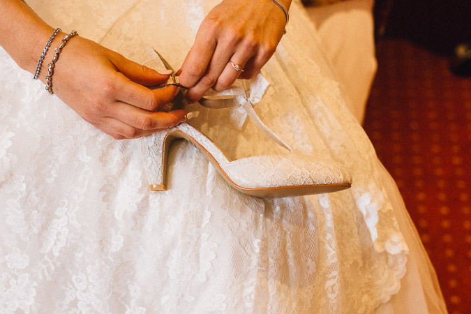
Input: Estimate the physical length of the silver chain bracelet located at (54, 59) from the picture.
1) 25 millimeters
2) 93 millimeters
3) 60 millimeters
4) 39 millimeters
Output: 3)
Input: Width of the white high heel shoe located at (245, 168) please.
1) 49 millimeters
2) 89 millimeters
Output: 2)
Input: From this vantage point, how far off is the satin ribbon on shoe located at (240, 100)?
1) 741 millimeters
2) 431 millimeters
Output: 1)
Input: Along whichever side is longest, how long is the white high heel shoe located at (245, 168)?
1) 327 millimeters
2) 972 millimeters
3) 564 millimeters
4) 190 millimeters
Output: 4)
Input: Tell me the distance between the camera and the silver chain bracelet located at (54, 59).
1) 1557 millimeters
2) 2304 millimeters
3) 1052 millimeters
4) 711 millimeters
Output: 4)
